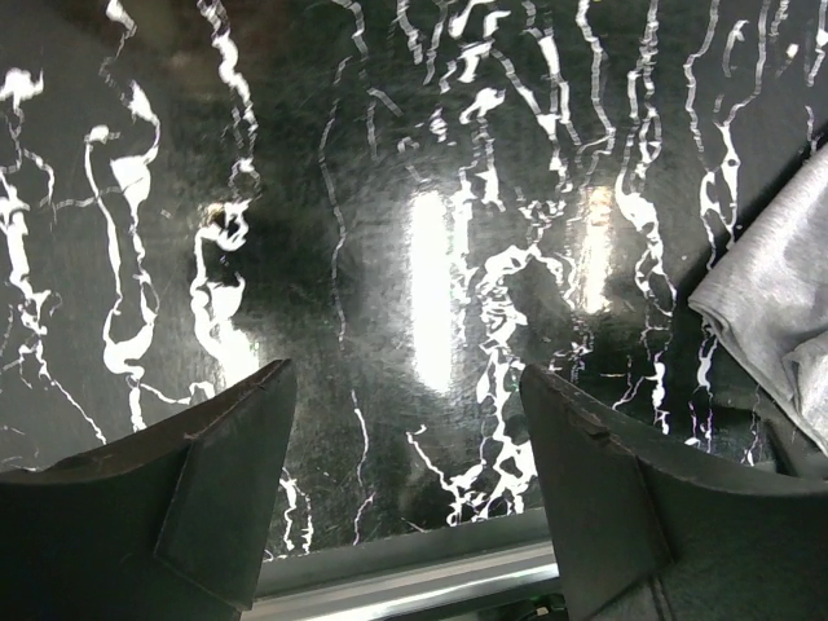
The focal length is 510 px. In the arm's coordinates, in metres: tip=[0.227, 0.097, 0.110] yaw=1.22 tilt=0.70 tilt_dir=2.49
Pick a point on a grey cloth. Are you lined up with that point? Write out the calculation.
Grey cloth: pixel (763, 298)
Going straight down, the gripper lands at: (360, 314)
Offset right in the picture: about 0.225 m
Offset up in the picture: about 0.006 m
Picture right, in the arm's axes = (cos(yaw), sin(yaw)) = (cos(1.22), sin(1.22)) = (0.344, 0.939)
Picture up, in the arm's axes = (-sin(yaw), cos(yaw)) = (-0.939, 0.344)
Move = offset right * picture right + offset up * picture up = 0.225 * (0.344, 0.939) + 0.006 * (-0.939, 0.344) = (0.072, 0.213) m
Goal = tip + move = (0.227, 0.097) + (0.072, 0.213) = (0.299, 0.310) m
Length of the move = sqrt(0.072^2 + 0.213^2) = 0.225 m
Lined up (within 0.02 m)? 0.225 >= 0.02, so no
